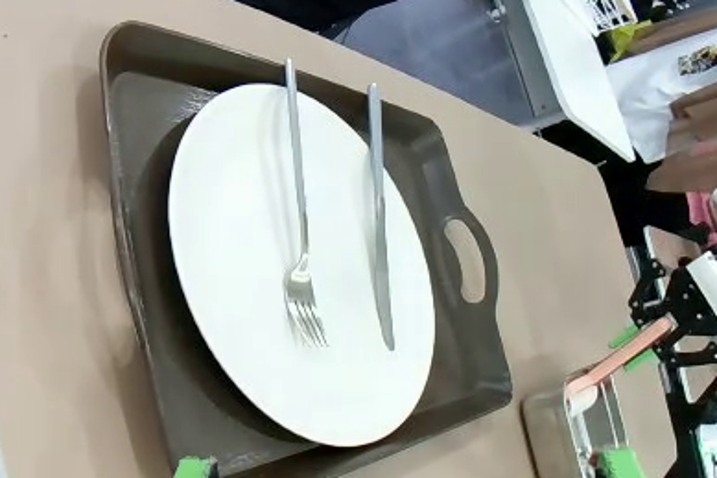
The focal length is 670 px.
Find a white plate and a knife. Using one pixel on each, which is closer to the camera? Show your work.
White plate: pixel (349, 394), depth: about 44.0 cm
Knife: pixel (373, 91), depth: about 54.1 cm
Comparison: 44.0 < 54.1
Closer: white plate
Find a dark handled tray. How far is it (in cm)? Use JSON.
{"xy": [161, 72], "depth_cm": 39.7}
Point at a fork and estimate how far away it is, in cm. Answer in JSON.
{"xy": [299, 285], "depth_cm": 43.4}
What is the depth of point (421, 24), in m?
2.651
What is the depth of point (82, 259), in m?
0.325
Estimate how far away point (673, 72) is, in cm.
193.5
